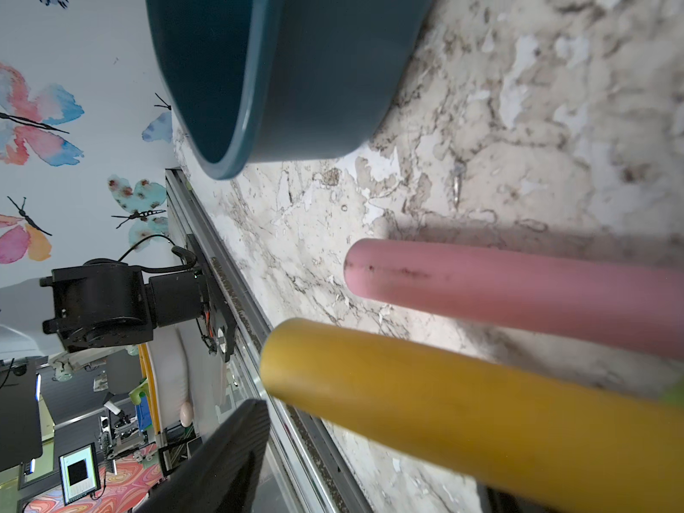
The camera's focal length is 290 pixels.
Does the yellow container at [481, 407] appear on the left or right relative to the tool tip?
Right
